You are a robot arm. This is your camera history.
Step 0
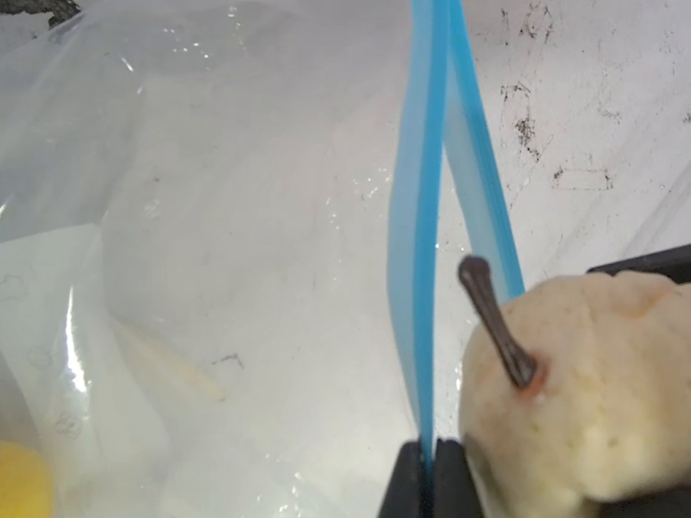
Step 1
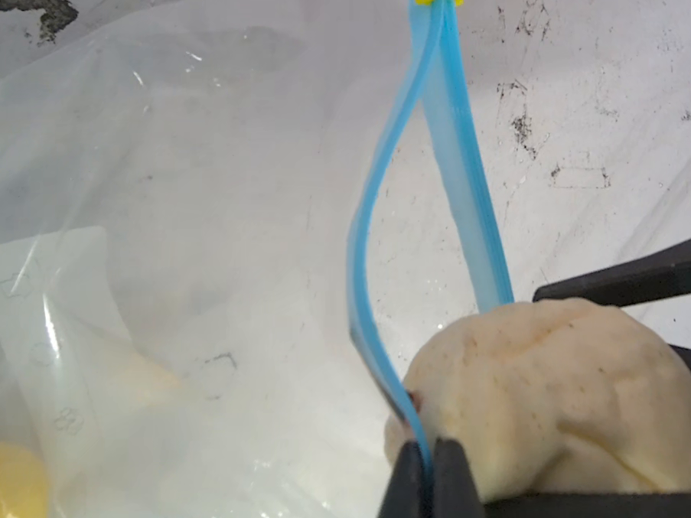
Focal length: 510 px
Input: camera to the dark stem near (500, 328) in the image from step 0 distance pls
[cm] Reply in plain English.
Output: It's 7.8 centimeters away.
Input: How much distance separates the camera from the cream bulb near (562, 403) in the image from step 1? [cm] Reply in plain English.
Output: Estimated at 10.0 centimeters.
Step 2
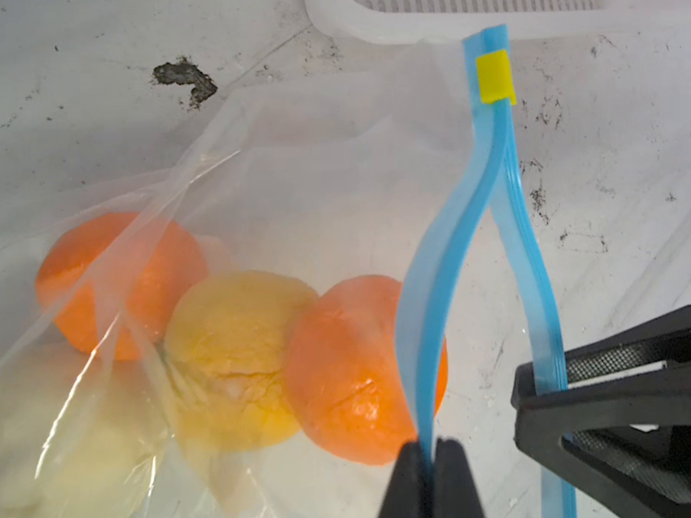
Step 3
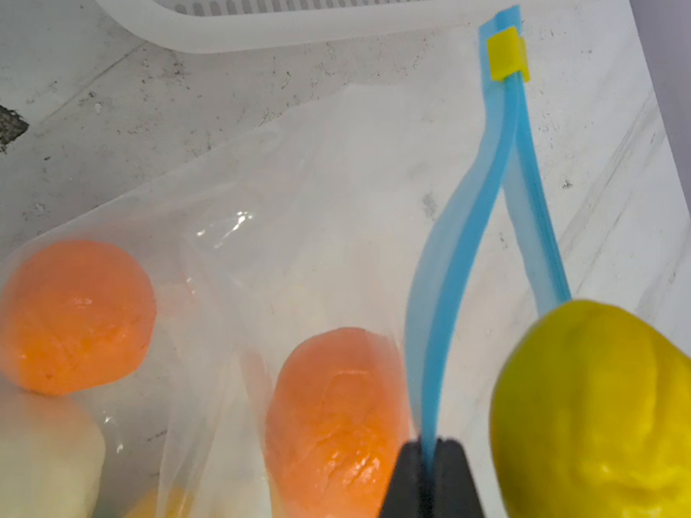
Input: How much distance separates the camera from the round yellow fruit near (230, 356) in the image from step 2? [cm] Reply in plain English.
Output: That's 19.8 centimeters.
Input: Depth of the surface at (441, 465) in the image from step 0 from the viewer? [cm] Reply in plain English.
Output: Depth: 8.9 centimeters.
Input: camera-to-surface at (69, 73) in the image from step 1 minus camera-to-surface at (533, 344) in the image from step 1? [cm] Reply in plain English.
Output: Around 12.6 centimeters, I think.
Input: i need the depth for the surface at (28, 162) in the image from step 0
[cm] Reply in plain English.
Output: Roughly 23.6 centimeters.
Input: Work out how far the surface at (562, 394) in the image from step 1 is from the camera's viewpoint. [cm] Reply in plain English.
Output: The depth is 10.1 centimeters.
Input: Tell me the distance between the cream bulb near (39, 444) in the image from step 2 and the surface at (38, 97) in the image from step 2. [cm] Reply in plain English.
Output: Roughly 15.2 centimeters in a straight line.
